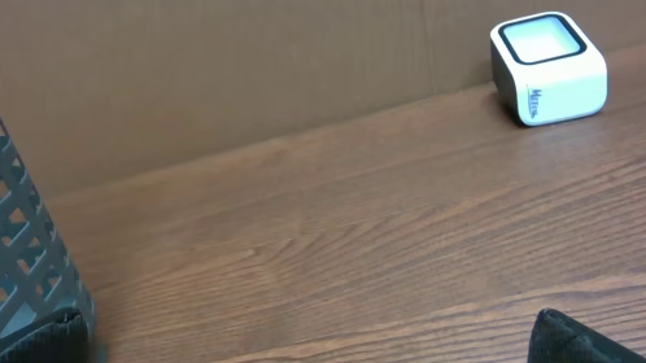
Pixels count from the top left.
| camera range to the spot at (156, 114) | 61 cm |
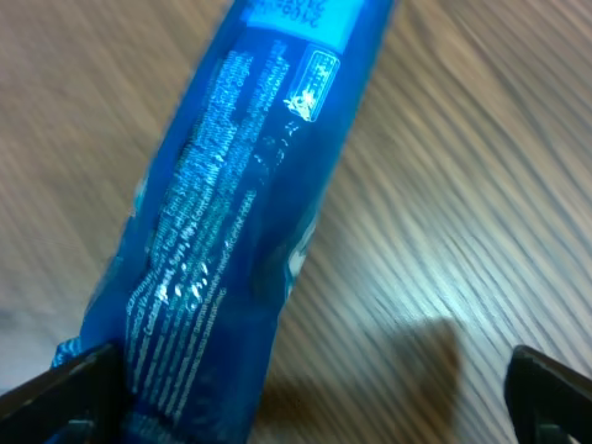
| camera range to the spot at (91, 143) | 13 cm |
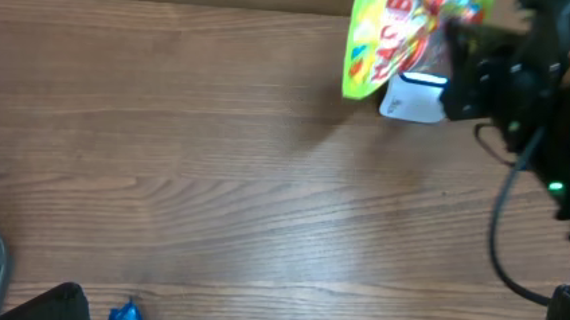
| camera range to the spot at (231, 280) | 51 cm |
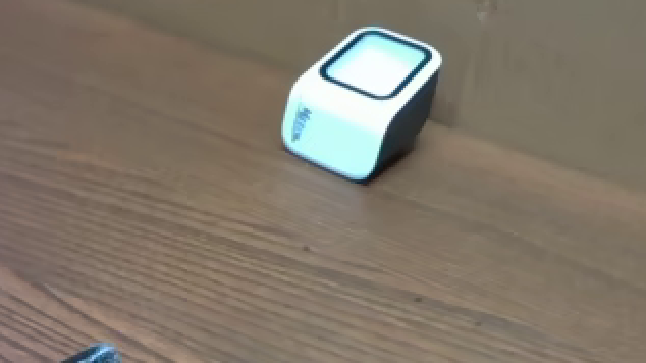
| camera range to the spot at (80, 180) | 48 cm |
